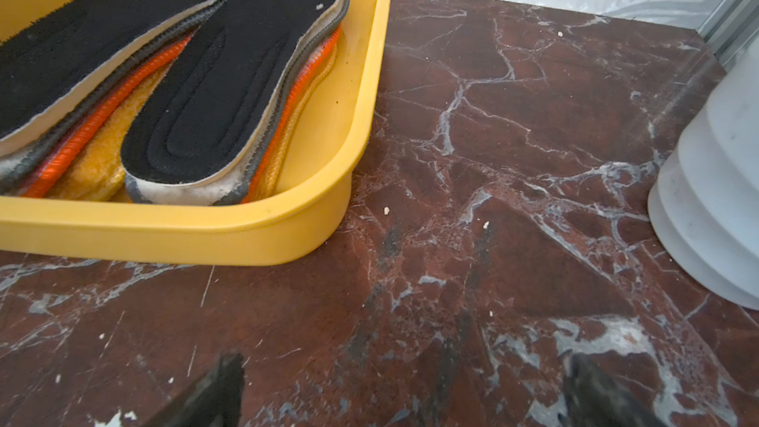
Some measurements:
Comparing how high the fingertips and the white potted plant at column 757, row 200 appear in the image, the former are lower.
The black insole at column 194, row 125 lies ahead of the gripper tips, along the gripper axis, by 10.4 centimeters.
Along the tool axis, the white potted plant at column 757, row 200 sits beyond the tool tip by 6.1 centimeters.
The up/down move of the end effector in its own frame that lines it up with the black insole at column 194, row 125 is 3.8 centimeters up.
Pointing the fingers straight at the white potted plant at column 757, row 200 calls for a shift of 15.6 centimeters right and 2.0 centimeters up.
